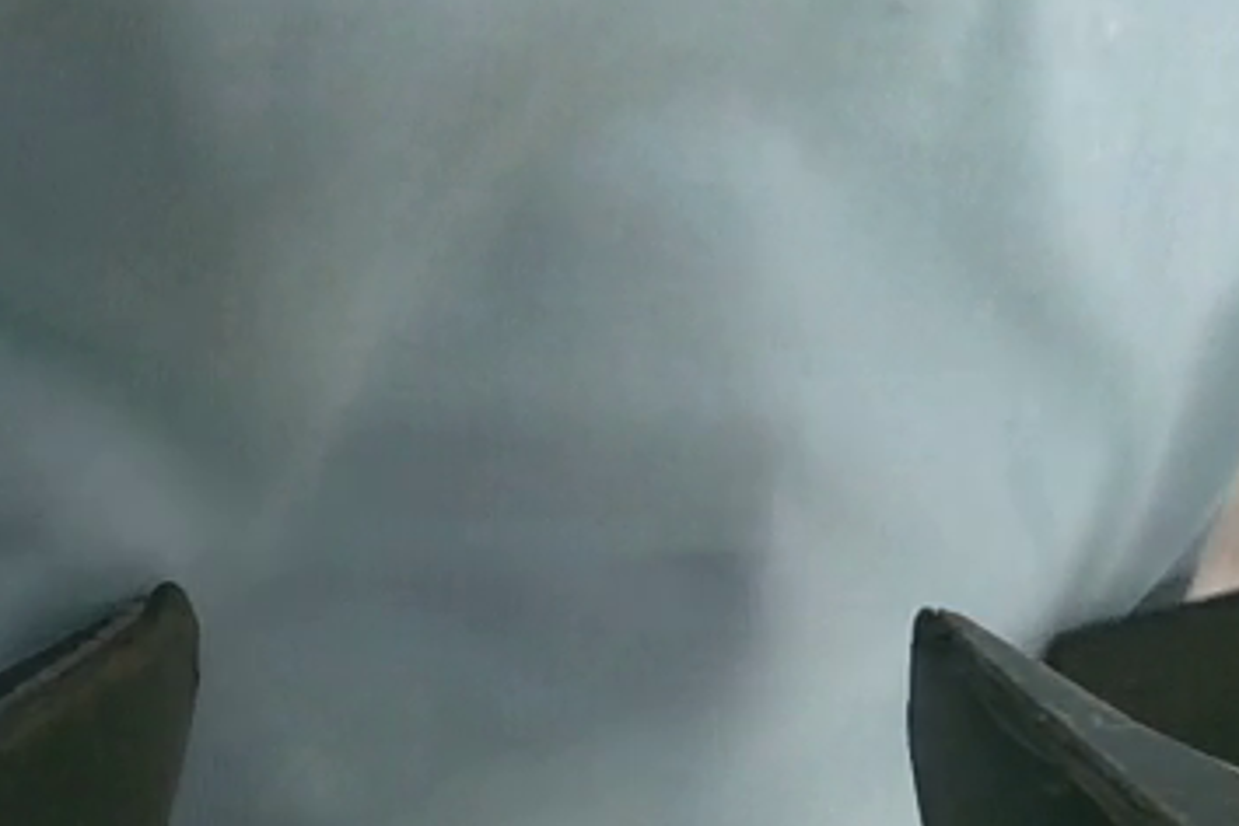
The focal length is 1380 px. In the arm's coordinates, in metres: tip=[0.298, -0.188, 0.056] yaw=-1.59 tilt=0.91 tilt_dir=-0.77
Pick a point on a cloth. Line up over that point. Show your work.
Cloth: at (586, 166)
Going straight down, the gripper lands at: (343, 538)
Gap right in the picture ≈ 0.037 m
Gap up in the picture ≈ 0.047 m
Picture right, in the arm's axes = (cos(yaw), sin(yaw)) = (cos(-1.59), sin(-1.59)) = (-0.019, -1.000)
Picture up, in the arm's axes = (-sin(yaw), cos(yaw)) = (1.000, -0.019)
Move = gap right × picture right + gap up × picture up = 0.037 × (-0.019, -1.000) + 0.047 × (1.000, -0.019) = (0.046, -0.038) m
Target = tip + move = (0.298, -0.188) + (0.046, -0.038) = (0.344, -0.226) m
Distance to move = √(0.046² + (-0.038)²) = 0.060 m
Lined up before the move (within 0.02 m)? 0.060 ≥ 0.02, so no
